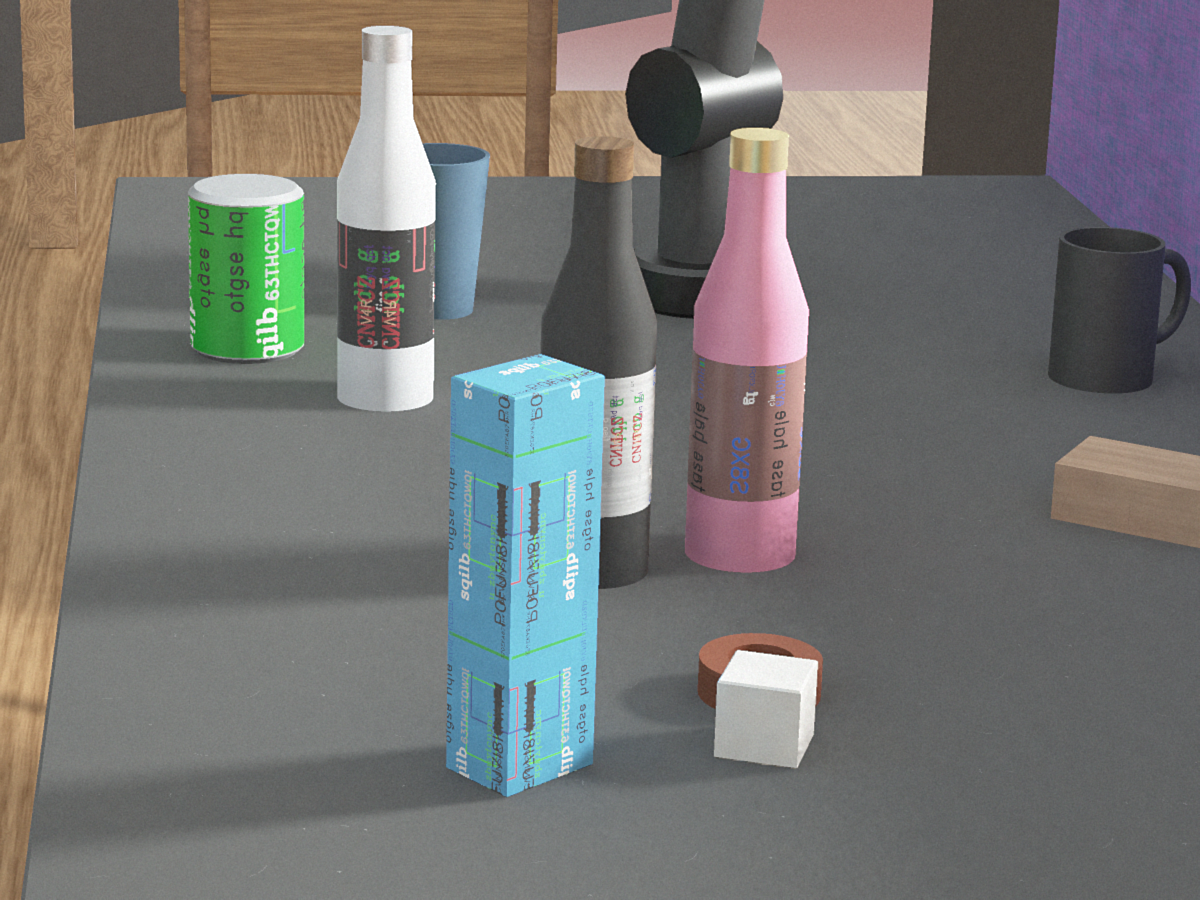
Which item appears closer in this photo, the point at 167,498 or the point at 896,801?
the point at 896,801

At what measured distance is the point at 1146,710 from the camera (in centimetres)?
137.3

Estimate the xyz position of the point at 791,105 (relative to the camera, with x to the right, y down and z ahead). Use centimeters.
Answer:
(41.4, -74.5, 622.0)

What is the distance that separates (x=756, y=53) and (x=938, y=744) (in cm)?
76.8

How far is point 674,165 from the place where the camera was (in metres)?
1.978

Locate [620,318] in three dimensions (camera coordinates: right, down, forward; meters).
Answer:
(0.010, -0.067, 1.460)

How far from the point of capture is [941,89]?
3286 millimetres

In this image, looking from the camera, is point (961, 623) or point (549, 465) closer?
point (549, 465)

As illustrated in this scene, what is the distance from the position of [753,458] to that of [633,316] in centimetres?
10.7

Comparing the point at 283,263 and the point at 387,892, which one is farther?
the point at 283,263

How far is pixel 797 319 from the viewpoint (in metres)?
1.497

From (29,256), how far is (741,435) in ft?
11.603

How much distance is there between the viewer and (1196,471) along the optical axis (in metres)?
1.607

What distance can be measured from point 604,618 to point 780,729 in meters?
0.191

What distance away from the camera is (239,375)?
183.5 centimetres

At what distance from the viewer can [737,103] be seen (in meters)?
1.954

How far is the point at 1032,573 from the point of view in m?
1.542

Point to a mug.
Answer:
(1112,308)

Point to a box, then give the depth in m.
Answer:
(523, 571), 1.233 m
